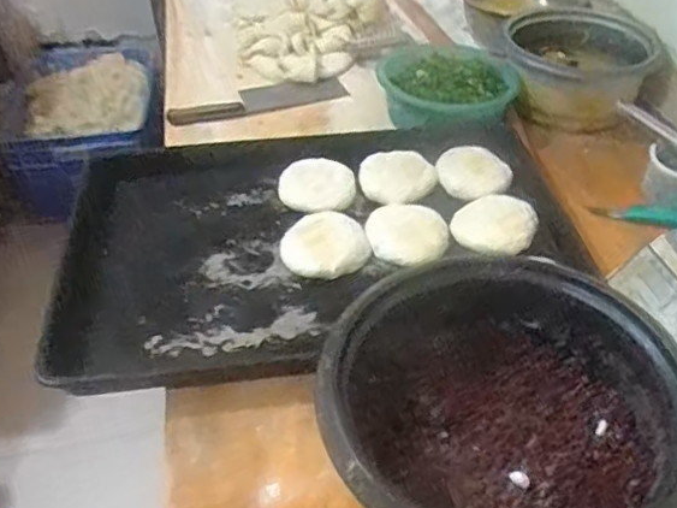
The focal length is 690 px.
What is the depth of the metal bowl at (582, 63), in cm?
108.0
